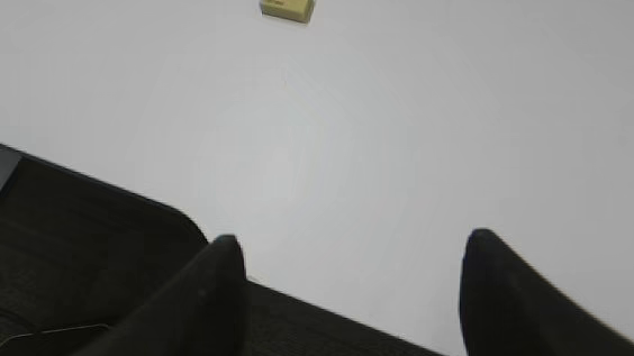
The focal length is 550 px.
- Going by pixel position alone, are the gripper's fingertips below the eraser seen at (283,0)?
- Yes
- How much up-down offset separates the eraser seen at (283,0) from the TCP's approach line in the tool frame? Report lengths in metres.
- Up: 0.017 m
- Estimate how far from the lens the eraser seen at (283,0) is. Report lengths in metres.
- 0.371 m
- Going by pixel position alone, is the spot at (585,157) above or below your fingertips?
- Above
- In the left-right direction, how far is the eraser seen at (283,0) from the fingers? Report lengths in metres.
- Left: 0.043 m
